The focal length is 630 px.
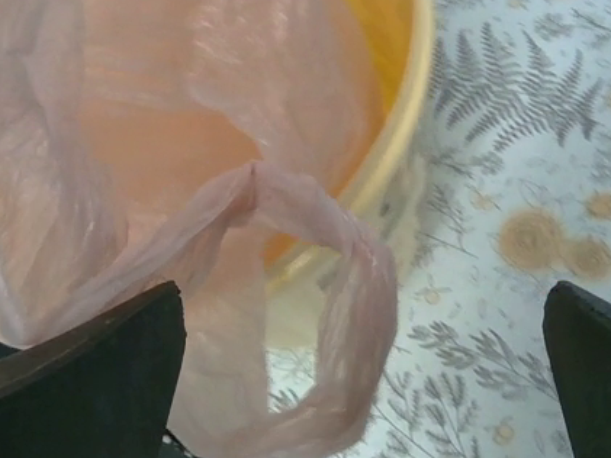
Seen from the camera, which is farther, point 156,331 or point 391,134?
point 391,134

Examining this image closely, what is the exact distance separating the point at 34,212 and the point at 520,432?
0.336 meters

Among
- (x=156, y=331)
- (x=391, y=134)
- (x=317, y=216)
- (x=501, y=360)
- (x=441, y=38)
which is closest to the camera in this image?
(x=156, y=331)

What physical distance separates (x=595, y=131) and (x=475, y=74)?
0.097m

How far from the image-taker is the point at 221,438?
16.8 cm

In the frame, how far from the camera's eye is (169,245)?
0.490ft

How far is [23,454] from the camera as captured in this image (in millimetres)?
85

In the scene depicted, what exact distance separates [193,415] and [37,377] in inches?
3.16

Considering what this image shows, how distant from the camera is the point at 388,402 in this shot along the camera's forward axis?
16.47 inches

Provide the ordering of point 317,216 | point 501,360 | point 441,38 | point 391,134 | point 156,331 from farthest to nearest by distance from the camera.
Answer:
1. point 441,38
2. point 501,360
3. point 391,134
4. point 317,216
5. point 156,331

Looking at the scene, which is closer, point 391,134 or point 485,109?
point 391,134

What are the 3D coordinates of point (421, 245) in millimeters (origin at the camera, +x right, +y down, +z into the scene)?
(82, 12, 438)

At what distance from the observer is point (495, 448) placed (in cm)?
39.4

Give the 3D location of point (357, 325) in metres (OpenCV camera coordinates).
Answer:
(0.013, 0.024, 0.154)

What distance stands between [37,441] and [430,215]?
14.86 inches

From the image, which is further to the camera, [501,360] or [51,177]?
[501,360]

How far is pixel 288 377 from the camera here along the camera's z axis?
438mm

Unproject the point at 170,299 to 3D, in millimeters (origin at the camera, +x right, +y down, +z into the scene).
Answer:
(-29, 15, 141)

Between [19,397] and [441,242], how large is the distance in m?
0.374

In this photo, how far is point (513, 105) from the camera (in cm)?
44.7

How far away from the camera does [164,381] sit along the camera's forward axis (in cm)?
13.7

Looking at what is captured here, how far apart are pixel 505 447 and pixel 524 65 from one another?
0.271m

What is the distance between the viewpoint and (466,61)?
46.4cm
